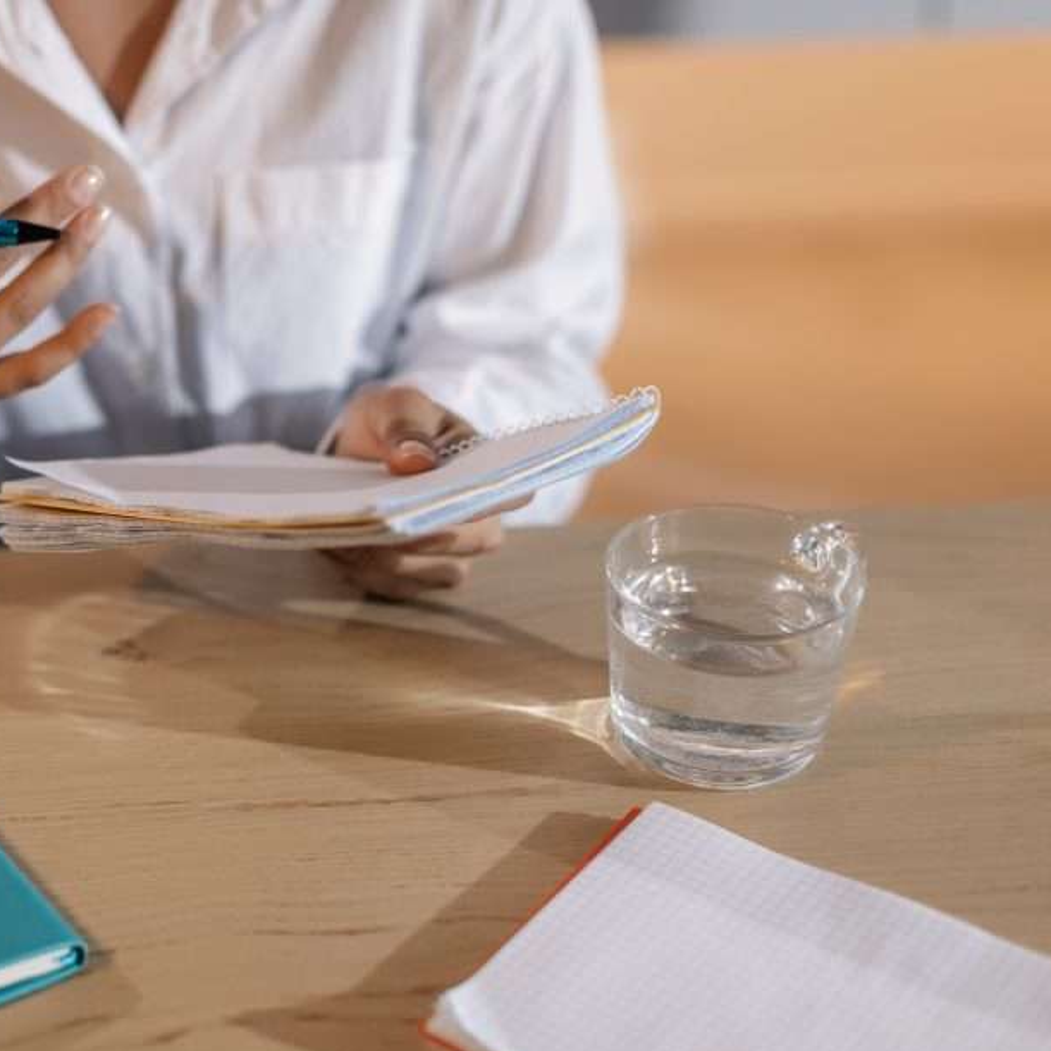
A grasp on the drinking glass requires a jaw opening of about 3 inches.
